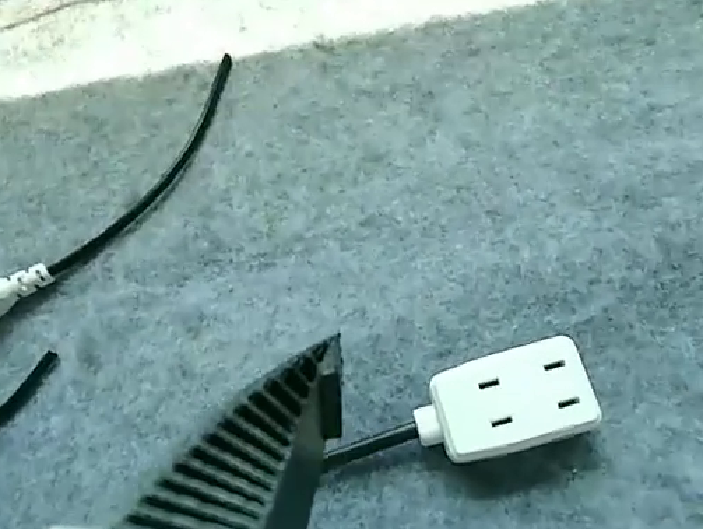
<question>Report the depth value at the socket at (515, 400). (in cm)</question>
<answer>19.9 cm.</answer>
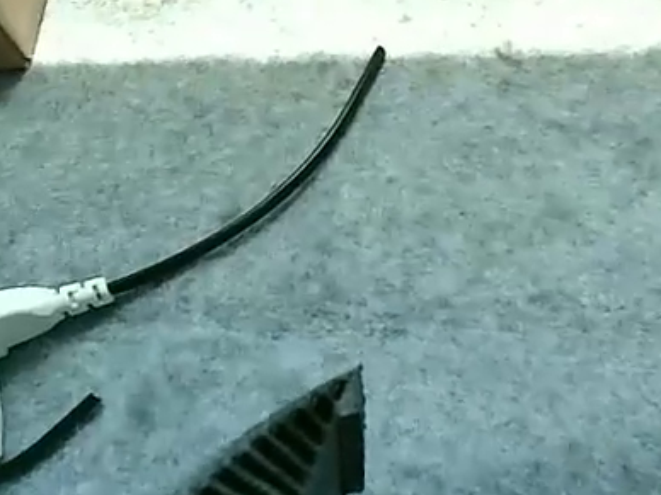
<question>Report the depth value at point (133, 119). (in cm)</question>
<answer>28.1 cm.</answer>
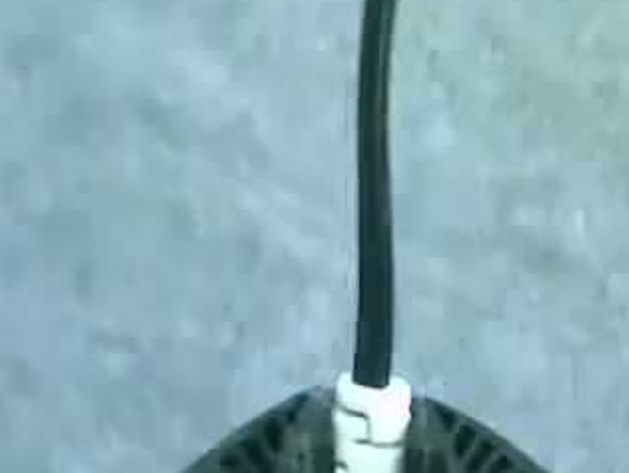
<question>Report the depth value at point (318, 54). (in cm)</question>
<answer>22.8 cm.</answer>
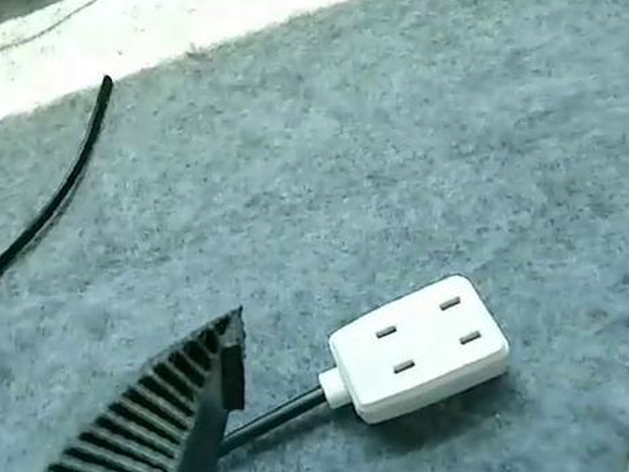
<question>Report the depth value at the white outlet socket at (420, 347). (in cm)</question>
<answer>19.1 cm.</answer>
